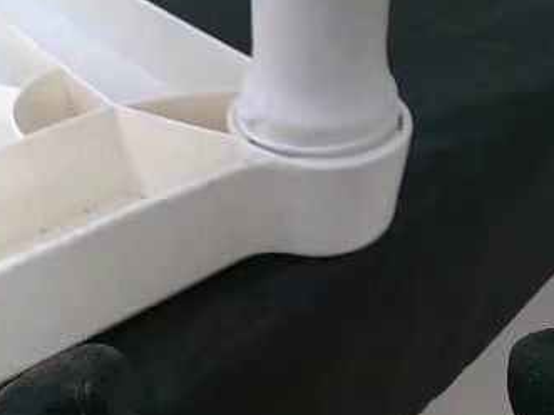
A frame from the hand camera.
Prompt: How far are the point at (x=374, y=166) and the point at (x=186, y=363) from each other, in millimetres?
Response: 83 millimetres

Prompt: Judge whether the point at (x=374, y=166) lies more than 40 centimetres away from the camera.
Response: no

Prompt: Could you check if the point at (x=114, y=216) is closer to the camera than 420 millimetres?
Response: yes

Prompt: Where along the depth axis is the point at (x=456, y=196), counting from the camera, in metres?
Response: 0.274 metres

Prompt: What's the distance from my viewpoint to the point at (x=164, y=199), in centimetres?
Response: 19.2 centimetres

